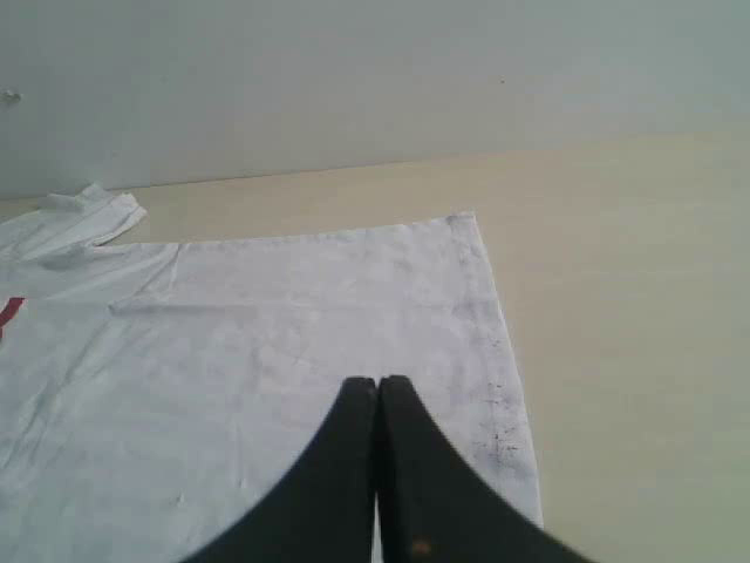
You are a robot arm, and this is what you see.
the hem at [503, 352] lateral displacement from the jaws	8.8 cm to the right
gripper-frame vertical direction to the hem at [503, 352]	down
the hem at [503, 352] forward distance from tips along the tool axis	23.9 cm
